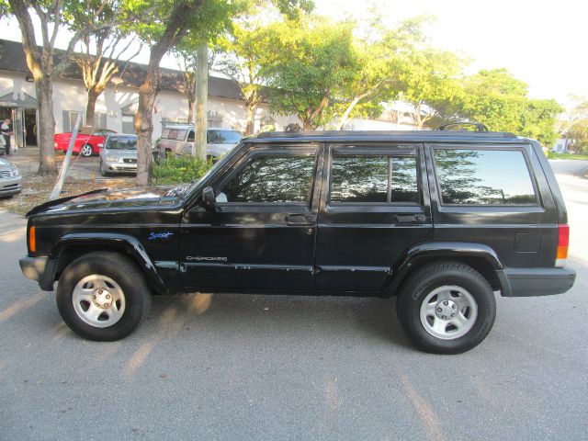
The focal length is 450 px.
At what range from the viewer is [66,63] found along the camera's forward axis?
45.9 feet

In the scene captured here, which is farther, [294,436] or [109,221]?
[109,221]

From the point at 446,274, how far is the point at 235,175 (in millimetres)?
1917

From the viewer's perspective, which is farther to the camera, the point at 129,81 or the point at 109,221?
the point at 129,81

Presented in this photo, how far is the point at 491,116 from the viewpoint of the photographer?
42500 mm

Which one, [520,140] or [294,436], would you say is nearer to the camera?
[294,436]

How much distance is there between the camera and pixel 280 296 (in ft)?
16.5

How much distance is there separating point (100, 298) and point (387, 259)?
2460 millimetres

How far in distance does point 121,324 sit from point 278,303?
165 cm

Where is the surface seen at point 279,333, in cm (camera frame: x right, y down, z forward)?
(-13, 104, 411)

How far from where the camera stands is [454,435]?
9.01ft

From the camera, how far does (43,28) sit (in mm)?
12812

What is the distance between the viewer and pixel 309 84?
22109 millimetres

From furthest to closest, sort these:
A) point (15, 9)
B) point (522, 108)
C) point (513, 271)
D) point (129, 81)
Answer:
point (522, 108) > point (129, 81) > point (15, 9) > point (513, 271)

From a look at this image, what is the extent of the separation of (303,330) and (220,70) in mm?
28309

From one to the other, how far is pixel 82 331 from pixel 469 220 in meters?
3.40

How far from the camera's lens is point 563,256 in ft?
11.9

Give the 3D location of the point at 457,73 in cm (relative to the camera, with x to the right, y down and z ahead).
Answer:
(932, -833, 2530)

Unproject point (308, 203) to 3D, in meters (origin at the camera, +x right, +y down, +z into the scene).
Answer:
(0.12, -0.14, 3.72)

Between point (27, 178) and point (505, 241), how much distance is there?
556 inches

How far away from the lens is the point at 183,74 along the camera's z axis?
33.6 m

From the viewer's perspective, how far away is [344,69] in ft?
70.4

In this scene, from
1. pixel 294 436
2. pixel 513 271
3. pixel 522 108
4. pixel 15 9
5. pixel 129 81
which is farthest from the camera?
pixel 522 108
